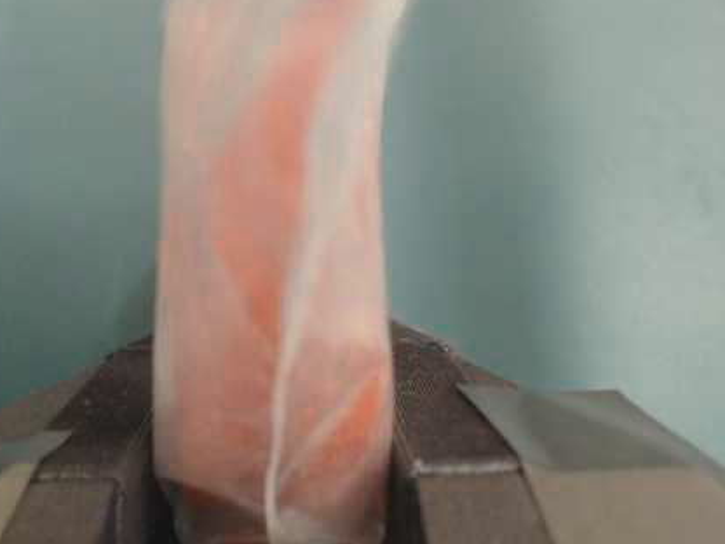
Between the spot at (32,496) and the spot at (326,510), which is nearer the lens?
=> spot at (32,496)
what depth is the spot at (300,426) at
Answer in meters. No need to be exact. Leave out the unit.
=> 0.11
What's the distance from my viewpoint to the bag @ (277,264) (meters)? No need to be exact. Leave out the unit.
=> 0.11
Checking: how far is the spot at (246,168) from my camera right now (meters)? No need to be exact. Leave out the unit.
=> 0.11
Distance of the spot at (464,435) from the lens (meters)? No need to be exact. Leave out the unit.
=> 0.10
